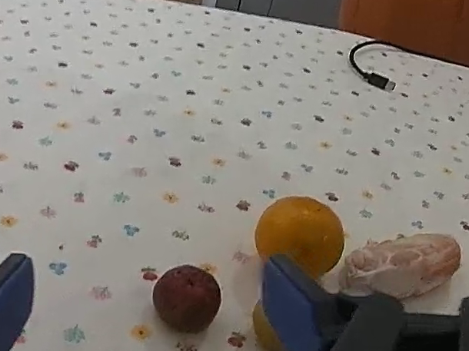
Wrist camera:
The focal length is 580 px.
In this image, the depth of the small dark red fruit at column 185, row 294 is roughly 0.21 metres.
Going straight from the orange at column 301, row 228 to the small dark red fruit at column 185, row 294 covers 0.06 metres.
